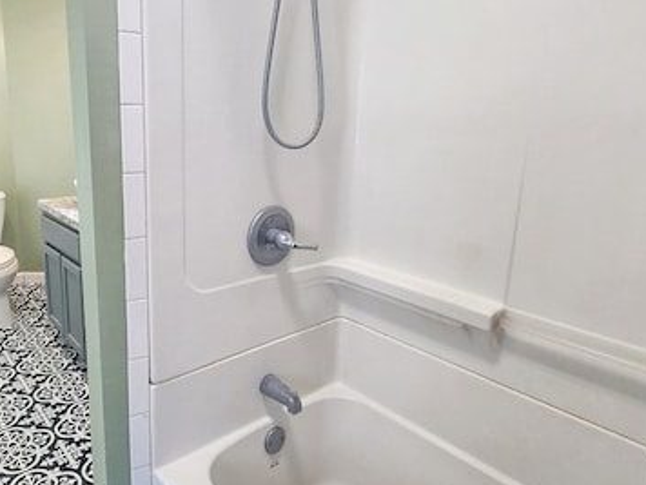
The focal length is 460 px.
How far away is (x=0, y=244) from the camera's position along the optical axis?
9.58 ft

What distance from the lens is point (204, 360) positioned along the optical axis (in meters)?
1.25

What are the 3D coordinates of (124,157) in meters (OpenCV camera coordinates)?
(-0.46, -0.19, 0.97)

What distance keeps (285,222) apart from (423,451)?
800mm

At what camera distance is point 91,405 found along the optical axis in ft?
3.89

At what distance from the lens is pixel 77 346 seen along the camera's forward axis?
2183 mm

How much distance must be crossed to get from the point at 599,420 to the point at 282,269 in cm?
84

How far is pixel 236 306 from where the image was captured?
1.30 m

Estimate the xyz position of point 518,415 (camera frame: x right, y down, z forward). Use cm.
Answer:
(48, 44, 134)

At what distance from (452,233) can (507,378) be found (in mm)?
401

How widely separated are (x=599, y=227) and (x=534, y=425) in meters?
0.53

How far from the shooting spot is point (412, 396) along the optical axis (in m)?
1.55

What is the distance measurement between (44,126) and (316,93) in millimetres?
2526

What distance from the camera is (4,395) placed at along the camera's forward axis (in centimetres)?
197

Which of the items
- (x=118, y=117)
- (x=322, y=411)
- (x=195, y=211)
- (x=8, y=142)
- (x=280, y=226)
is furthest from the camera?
(x=8, y=142)

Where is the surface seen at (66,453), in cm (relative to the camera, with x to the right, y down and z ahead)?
(-101, 81, 172)

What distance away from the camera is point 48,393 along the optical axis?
203 centimetres

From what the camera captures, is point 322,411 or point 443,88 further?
point 322,411

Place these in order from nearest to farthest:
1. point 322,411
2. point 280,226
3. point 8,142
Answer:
point 280,226, point 322,411, point 8,142

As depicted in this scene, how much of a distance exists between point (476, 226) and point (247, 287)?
65 centimetres

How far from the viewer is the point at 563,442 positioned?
1.28 m

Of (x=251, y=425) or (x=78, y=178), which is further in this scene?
(x=251, y=425)

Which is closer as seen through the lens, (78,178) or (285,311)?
(78,178)
